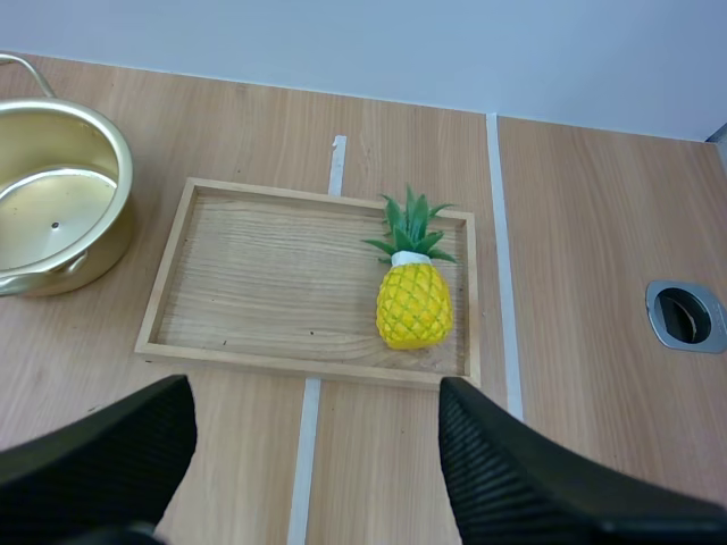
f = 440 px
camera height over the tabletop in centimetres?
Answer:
35.4 cm
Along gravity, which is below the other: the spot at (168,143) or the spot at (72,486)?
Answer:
the spot at (168,143)
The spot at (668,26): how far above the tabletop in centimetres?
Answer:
12.4 cm
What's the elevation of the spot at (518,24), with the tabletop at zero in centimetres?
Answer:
10.7 cm
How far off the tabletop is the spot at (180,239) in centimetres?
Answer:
1.9 cm
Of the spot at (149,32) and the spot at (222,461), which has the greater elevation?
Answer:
the spot at (149,32)
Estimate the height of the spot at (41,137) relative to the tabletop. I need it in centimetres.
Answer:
4.7 cm
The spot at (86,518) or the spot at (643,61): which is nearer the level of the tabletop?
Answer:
the spot at (643,61)
